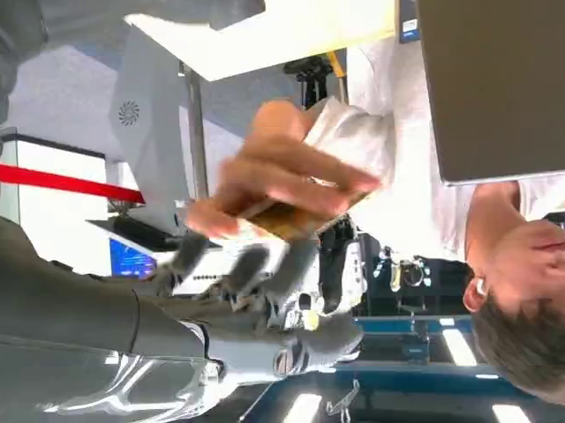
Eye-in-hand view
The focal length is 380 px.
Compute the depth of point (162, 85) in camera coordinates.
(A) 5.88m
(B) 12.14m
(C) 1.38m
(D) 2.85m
C
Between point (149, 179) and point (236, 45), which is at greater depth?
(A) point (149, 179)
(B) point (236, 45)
A
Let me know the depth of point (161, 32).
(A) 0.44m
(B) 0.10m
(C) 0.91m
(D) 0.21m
A
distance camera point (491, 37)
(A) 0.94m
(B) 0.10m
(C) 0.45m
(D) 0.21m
D
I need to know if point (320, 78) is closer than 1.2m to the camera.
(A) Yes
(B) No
B
